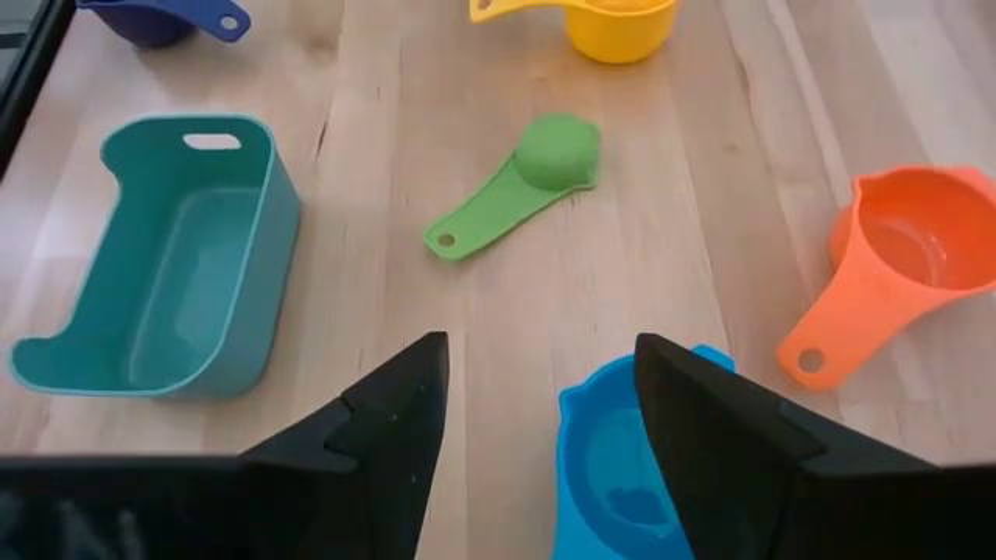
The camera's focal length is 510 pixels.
Q: Before approaching the light blue cup located at (x=624, y=465), how far must I move horizontally and vertically to be lined up?
A: Right: 48 mm / down: 105 mm.
Q: Suppose you drive the end effector forward by 170 mm. Would you still come up short of the light blue cup located at (x=624, y=465)?
A: No.
